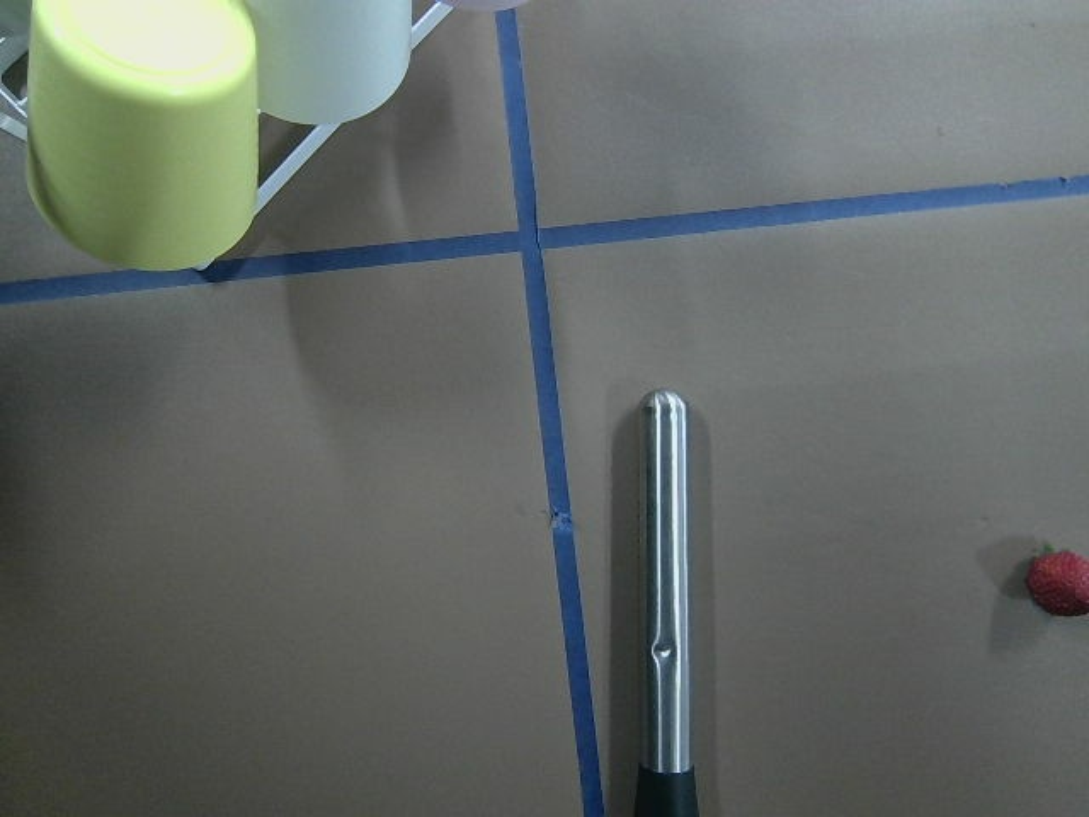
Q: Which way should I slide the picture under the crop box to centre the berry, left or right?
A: Left.
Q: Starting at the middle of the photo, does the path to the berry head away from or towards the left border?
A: Away from.
